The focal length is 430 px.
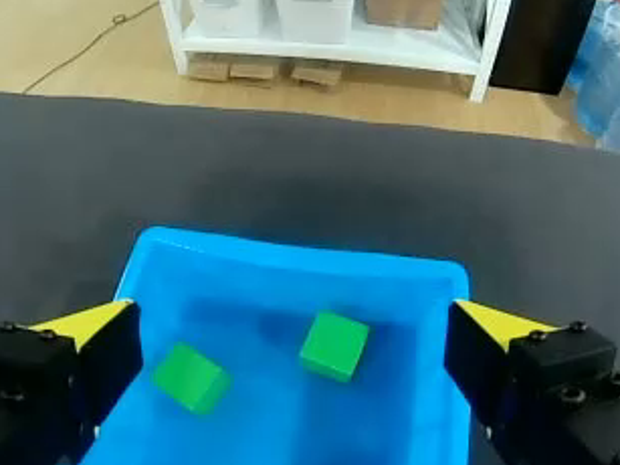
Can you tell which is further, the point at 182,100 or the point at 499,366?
the point at 182,100

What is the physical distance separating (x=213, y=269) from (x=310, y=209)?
10.5cm

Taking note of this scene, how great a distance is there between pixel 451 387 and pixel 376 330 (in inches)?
3.45

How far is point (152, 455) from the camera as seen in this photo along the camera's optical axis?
21.6 cm

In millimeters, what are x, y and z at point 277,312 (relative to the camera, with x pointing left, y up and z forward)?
(20, -50, 265)

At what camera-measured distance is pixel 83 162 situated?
0.339 metres

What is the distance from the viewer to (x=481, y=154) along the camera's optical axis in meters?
0.334

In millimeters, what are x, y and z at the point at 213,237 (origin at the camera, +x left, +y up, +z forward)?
(49, -3, 214)

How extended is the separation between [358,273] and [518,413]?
0.133 meters

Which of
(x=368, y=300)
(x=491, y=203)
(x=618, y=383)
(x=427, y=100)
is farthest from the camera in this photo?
(x=427, y=100)

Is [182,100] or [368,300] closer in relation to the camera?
[368,300]

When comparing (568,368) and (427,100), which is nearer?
(568,368)

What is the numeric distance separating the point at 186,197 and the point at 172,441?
18.0cm

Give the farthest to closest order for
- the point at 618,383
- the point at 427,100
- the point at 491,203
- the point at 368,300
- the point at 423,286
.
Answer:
the point at 427,100 > the point at 491,203 > the point at 368,300 > the point at 423,286 > the point at 618,383

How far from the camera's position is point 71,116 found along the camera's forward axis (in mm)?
371

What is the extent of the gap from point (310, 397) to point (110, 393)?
0.159 metres

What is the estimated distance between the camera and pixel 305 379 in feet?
0.798

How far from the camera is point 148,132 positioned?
0.355m

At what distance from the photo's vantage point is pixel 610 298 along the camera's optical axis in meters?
0.261

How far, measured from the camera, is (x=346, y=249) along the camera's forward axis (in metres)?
0.293

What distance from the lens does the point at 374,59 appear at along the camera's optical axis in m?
1.334

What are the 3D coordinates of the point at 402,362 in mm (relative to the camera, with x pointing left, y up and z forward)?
(-55, -80, 245)

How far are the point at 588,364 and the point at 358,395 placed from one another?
0.596 ft
